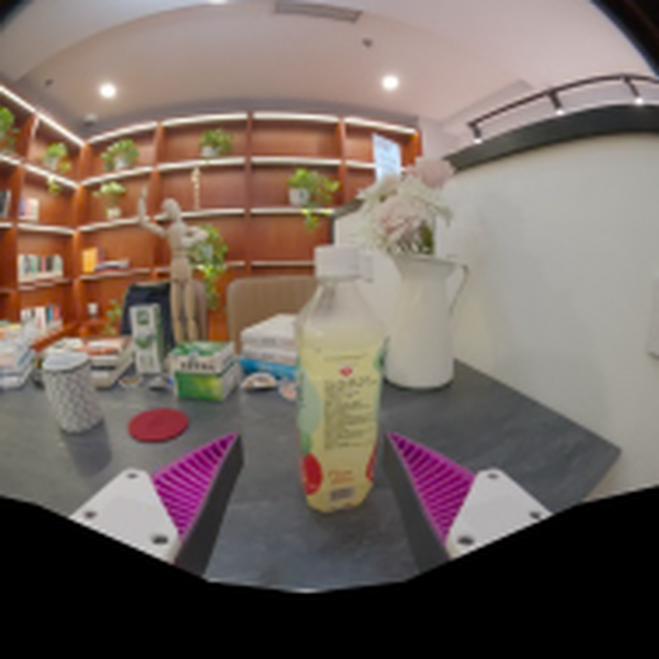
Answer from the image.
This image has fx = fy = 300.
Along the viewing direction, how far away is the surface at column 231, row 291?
1.08 meters.
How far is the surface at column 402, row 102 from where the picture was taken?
2.04 meters.
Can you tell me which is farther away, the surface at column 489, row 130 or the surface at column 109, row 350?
The surface at column 489, row 130.
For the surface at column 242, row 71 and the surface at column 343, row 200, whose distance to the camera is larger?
The surface at column 343, row 200.
